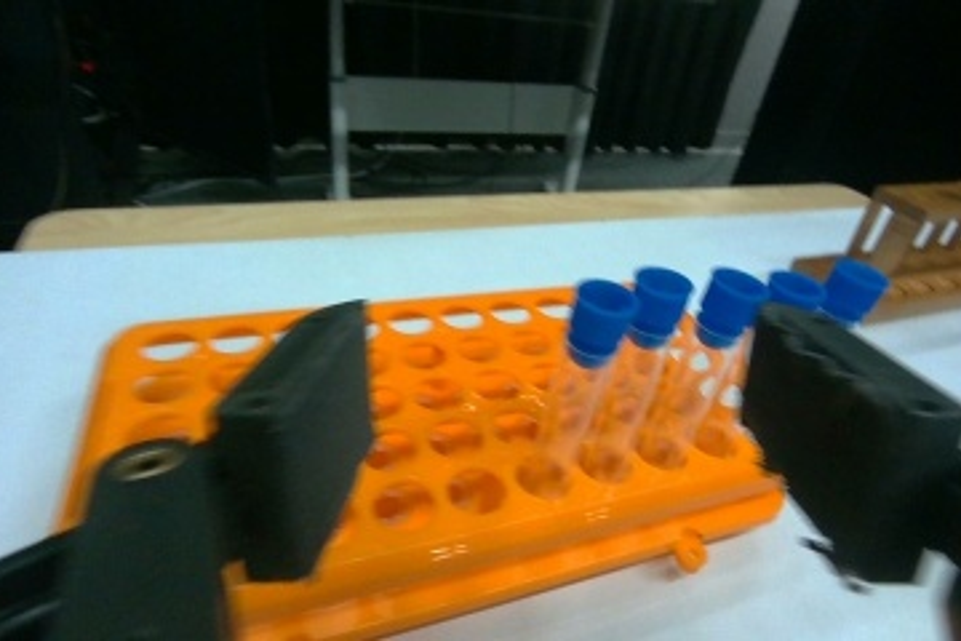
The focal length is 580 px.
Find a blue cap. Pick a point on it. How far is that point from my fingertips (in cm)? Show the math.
Where the fingertips would meet: at (554, 360), depth ≈ 11.4 cm
Blue cap: at (604, 308), depth ≈ 15.4 cm
Forward = object depth - fingertip depth = 15.4 - 11.4 = 4.0 cm
Right of the fingertips ≈ 1.7 cm
Down from the fingertips ≈ -1.1 cm
Total distance = √(forward² + right² + down²) = √(4.0² + 1.7² + (-1.1)²) = 4.5 cm
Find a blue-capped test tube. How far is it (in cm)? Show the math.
Position in the image: (735, 300)
Edges: (679, 360), (725, 381)
Size in pixels = √((725 - 679)² + (381 - 360)²) = 51 px
True size ≈ 1.5 cm
Depth = focal length × true size / size in pixels = 580 × 1.5 / 51 = 17.1 cm
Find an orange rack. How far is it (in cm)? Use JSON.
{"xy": [452, 543], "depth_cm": 16.3}
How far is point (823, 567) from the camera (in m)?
0.229
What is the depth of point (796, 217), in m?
0.531
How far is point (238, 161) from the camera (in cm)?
159.9
